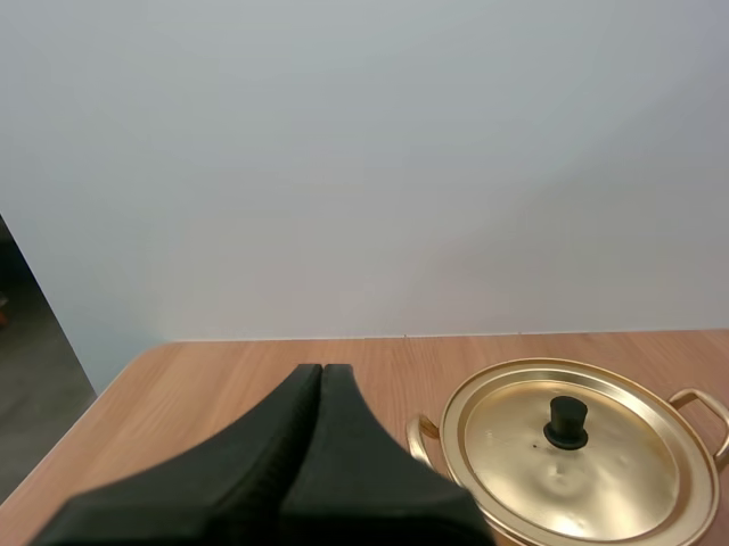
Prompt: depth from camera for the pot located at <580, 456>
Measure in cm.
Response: Roughly 28.3 cm

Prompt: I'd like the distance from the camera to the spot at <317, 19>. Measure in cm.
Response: Roughly 39.4 cm

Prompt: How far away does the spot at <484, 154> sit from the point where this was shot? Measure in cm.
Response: Roughly 44.3 cm

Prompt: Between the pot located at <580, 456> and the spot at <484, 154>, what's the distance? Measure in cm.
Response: Roughly 28.7 cm

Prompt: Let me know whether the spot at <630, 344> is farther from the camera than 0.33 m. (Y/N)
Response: Y

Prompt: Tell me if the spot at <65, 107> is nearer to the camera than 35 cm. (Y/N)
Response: N

